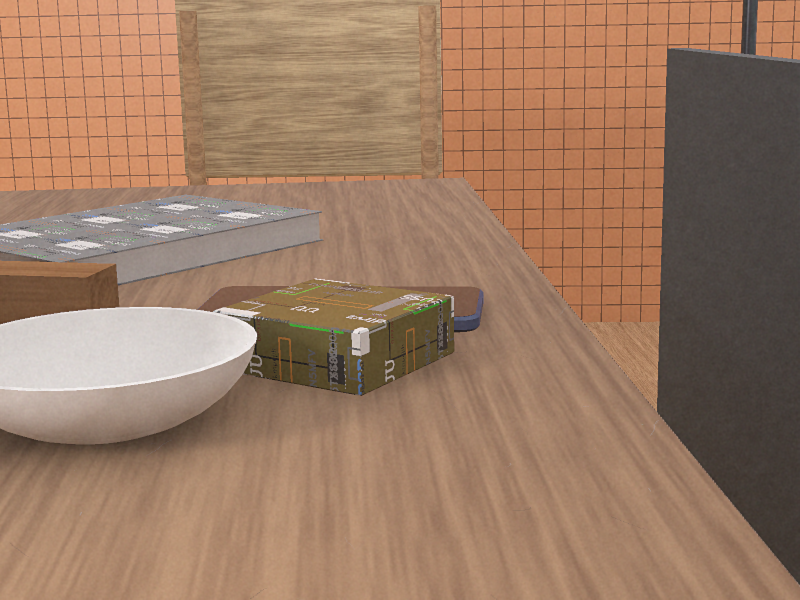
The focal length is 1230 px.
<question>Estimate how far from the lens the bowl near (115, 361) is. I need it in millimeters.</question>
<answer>About 543 mm.</answer>
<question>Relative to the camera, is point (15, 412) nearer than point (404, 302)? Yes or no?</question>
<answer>Yes.</answer>
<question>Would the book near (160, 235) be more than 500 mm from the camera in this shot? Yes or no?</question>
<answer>Yes.</answer>
